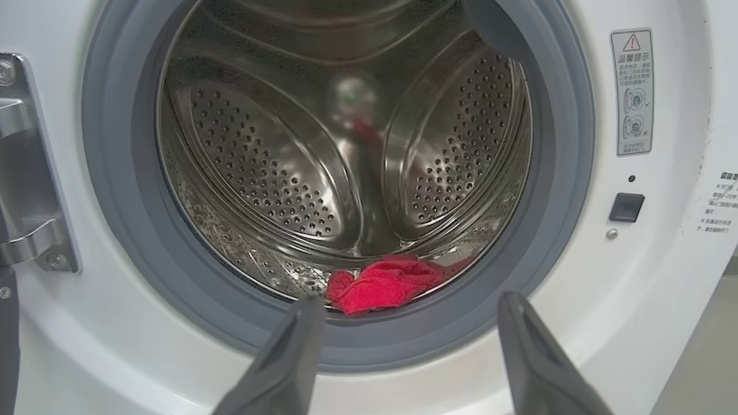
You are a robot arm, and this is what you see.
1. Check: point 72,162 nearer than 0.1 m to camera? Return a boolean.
false
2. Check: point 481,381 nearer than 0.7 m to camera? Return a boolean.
true
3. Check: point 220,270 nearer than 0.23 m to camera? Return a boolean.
false
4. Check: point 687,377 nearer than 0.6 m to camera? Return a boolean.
false
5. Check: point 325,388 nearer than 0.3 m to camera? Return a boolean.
false
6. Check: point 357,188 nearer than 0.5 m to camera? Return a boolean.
false
